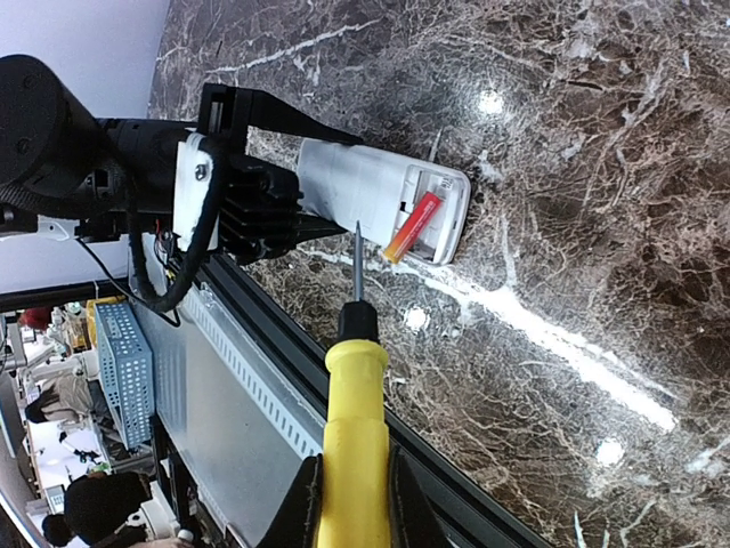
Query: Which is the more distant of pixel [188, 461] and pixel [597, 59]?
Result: pixel [188, 461]
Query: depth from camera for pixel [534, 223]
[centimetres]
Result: 17.6
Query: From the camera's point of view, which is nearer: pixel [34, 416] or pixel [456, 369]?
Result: pixel [456, 369]
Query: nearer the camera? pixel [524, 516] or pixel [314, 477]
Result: pixel [314, 477]
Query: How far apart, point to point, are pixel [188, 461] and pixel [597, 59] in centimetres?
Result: 78.7
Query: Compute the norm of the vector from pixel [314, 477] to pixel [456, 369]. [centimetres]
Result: 15.6
